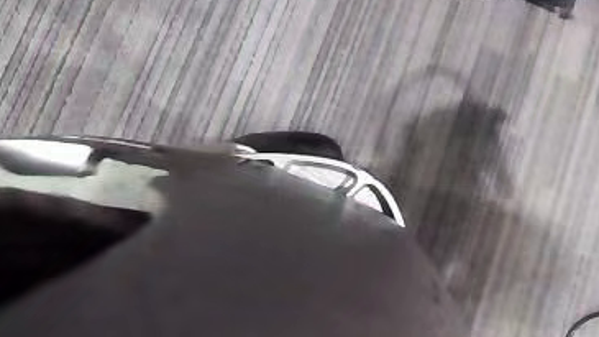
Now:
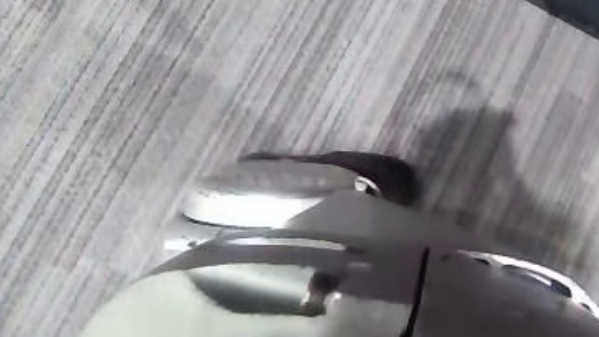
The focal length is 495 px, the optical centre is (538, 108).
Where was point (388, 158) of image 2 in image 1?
[309, 134]
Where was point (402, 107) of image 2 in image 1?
[317, 81]
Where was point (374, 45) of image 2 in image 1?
[279, 21]
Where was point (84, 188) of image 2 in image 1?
out of view
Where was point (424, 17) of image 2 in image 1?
out of view
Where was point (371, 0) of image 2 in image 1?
out of view
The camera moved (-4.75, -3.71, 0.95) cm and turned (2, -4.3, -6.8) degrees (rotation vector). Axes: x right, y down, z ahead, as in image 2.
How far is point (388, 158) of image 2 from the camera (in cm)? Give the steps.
Same point in image 1: (309, 134)
Lens distortion: small
With the camera's turn undone = (309, 134) rotated by (-2, 4.3, 6.8) degrees = (350, 126)
Parallax in x = 350 - 388 = -38 px
Pixels from centre = 350 - 538 = -188 px
Depth = (focal length · move right - pixels from centre · move ahead) / parallax = (495 · (-4.75) - (-188) · 0.95) / (-38) = (-2351.25 - (-178.6)) / (-38) = -2172.65 / (-38) = 57.2 cm
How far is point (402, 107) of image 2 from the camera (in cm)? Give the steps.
Same point in image 1: (317, 81)
Lens distortion: small
With the camera's turn undone = (317, 81) rotated by (-2, 4.3, 6.8) degrees = (364, 76)
Parallax in x = 364 - 402 = -38 px
Pixels from centre = 364 - 538 = -174 px
Depth = (focal length · move right - pixels from centre · move ahead) / parallax = (495 · (-4.75) - (-174) · 0.95) / (-38) = (-2351.25 - (-165.3)) / (-38) = -2185.95 / (-38) = 57.5 cm
